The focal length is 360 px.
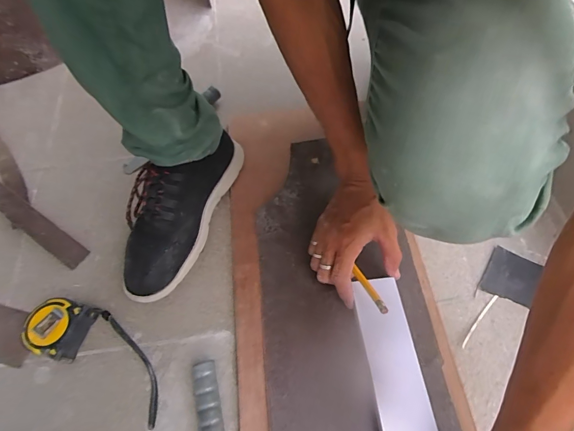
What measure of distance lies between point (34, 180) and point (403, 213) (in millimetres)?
576

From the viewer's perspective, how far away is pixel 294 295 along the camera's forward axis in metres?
0.441

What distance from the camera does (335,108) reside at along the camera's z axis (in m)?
0.386

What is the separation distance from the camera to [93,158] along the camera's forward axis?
0.577 metres

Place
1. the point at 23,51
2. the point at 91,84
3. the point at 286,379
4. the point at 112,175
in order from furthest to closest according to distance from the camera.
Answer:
the point at 23,51 > the point at 112,175 > the point at 286,379 > the point at 91,84

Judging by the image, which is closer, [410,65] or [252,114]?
[410,65]

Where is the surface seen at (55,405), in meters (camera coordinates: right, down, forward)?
(-0.268, 0.219, 0.402)

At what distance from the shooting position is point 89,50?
313mm

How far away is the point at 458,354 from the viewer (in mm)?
411

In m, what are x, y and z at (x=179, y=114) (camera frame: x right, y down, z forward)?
(-0.122, -0.114, 0.398)

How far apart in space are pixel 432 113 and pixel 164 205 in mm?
328

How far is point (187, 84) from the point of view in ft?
1.367

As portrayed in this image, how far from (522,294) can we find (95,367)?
52.2cm

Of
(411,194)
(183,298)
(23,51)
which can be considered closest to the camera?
(411,194)

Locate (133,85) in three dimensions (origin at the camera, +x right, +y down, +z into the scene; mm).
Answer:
(-156, -132, 357)

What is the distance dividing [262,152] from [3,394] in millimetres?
451

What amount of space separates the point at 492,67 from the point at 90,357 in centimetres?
49.1

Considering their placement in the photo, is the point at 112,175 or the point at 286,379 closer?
the point at 286,379

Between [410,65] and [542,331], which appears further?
[542,331]

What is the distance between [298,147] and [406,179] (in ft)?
1.024

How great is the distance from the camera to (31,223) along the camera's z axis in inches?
19.30

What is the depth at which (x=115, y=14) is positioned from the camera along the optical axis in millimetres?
315

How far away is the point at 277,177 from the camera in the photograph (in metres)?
0.517
